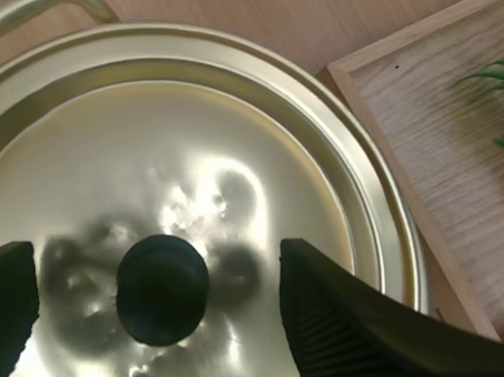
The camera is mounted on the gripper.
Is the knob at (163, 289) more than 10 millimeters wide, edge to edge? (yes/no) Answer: Yes
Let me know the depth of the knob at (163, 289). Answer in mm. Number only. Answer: 121
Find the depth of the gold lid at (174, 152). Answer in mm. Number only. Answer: 147
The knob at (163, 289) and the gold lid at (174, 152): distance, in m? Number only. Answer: 0.046
